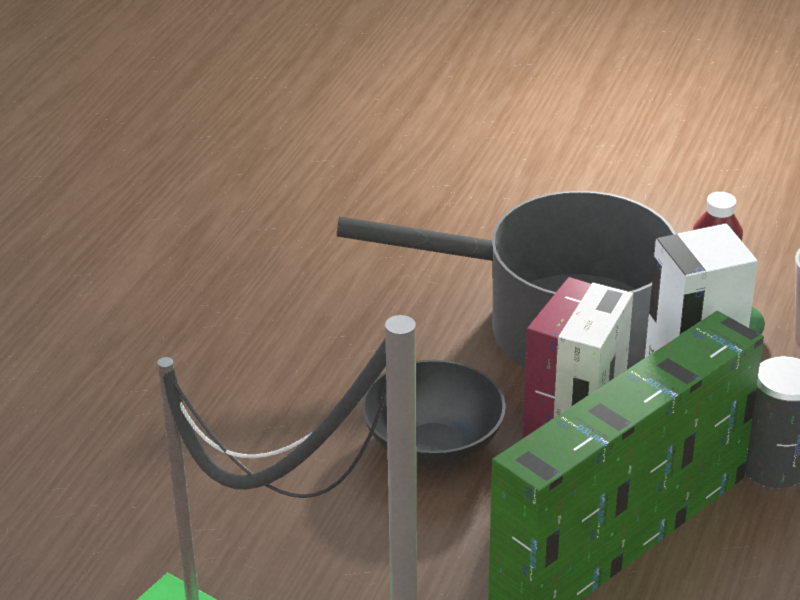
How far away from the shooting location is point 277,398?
1.90m

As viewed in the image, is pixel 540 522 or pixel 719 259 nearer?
pixel 540 522

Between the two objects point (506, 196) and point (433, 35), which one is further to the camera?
point (433, 35)

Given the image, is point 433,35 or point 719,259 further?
point 433,35

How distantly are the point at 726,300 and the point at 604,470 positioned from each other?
0.792 feet

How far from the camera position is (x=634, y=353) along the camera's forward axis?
6.247 feet

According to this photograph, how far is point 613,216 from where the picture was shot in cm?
200.5

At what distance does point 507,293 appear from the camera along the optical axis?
189.8cm

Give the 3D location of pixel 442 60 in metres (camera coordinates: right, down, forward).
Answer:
(0.059, -0.330, 2.469)

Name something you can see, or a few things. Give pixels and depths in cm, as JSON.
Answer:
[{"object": "can", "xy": [776, 425], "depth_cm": 172.5}, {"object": "bowl", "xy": [444, 412], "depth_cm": 186.2}]

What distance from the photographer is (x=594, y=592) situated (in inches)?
65.65

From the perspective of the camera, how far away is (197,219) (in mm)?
2165

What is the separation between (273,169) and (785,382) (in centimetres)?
79.0

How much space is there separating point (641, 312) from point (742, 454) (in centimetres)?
19.6

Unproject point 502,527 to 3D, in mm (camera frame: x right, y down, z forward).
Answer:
(91, 201, 1582)

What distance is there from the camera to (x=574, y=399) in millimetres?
1725

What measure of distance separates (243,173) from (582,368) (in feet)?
2.29

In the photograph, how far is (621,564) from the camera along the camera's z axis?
1684 mm
